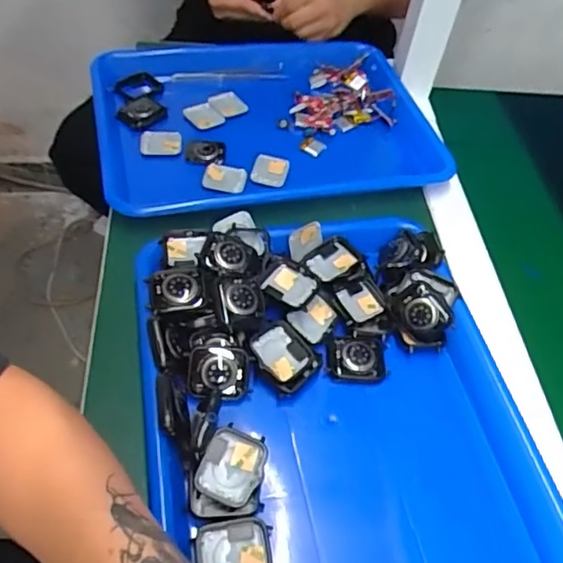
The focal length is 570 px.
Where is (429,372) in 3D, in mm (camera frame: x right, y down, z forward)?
(112, 69, 432)

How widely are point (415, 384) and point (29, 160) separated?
127.5 cm

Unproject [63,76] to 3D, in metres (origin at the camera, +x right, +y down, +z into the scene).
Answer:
(-0.516, -0.484, 1.345)

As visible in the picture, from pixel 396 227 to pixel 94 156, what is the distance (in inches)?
24.31

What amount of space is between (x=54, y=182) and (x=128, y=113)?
39.00 inches

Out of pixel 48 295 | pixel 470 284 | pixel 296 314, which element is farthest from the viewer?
pixel 48 295

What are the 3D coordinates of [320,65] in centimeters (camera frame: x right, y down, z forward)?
(4.5, -24.8, 65.3)

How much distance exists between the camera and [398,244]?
0.473 m

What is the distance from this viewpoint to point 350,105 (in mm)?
609

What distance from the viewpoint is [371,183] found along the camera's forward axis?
1.736 ft

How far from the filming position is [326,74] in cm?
64.7

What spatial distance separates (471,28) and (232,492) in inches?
46.79

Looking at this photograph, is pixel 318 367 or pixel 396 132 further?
pixel 396 132

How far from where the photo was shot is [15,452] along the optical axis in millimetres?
309

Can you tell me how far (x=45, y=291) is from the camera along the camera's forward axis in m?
1.269

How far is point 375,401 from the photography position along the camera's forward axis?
417mm

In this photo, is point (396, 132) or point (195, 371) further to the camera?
point (396, 132)

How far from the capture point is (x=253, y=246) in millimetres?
453

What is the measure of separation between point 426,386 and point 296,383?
0.332ft

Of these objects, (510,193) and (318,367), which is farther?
(510,193)

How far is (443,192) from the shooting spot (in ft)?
1.819

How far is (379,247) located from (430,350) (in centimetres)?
10.3

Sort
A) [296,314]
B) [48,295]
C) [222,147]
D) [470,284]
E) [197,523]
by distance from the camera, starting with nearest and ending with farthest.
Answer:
[197,523] → [296,314] → [222,147] → [470,284] → [48,295]
